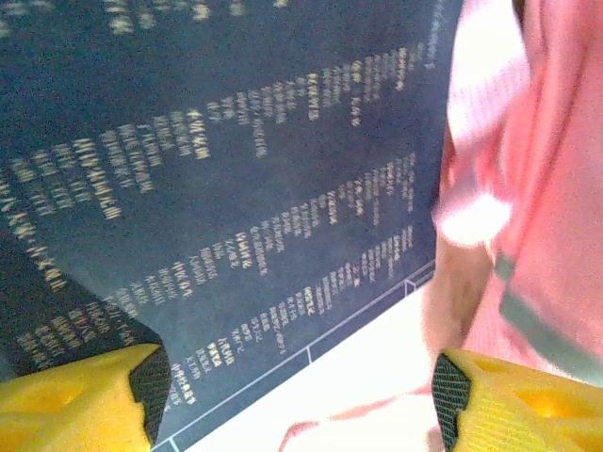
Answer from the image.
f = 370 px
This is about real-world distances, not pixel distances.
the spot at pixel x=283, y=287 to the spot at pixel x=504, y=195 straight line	8 centimeters
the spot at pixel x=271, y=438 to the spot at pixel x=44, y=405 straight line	10 centimeters
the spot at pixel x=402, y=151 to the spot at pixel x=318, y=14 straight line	5 centimeters
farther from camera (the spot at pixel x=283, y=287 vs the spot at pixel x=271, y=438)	the spot at pixel x=271, y=438
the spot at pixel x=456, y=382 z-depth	8 centimeters
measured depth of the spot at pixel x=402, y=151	12 centimeters
